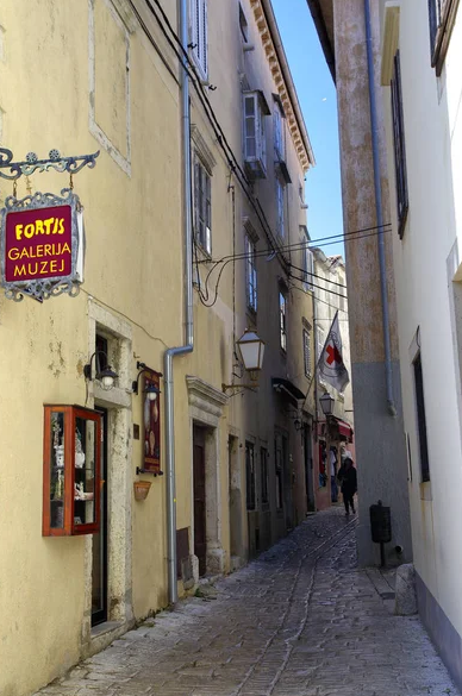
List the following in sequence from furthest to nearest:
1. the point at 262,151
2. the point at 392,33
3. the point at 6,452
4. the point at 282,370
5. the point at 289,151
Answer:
the point at 289,151, the point at 282,370, the point at 262,151, the point at 392,33, the point at 6,452

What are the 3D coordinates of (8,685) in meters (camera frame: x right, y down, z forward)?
(-1.41, 2.14, 5.42)

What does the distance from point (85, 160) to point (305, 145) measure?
2240cm

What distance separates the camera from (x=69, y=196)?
17.8 ft

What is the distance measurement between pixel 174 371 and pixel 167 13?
15.0 feet

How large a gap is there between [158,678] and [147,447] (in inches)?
117

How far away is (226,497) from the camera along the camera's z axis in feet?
44.0

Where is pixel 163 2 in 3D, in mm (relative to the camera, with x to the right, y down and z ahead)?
(-846, -4341, 10726)

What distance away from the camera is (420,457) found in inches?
301

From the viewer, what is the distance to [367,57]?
49.7 ft

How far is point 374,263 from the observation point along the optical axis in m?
14.6

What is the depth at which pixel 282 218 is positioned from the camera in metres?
22.3

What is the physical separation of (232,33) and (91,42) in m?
8.97

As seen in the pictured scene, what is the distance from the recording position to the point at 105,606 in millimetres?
7980

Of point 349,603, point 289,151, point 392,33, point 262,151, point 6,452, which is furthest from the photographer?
point 289,151

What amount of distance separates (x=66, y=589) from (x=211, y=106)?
9.09m

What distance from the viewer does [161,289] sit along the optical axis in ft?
32.7

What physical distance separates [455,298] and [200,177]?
820 cm

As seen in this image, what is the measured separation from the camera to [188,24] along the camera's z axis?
39.7ft

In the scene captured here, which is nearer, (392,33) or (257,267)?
(392,33)

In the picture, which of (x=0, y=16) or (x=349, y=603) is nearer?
(x=0, y=16)

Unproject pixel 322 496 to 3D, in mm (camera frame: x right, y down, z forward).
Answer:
(3071, 5018, 28835)

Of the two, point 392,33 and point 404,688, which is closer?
point 404,688
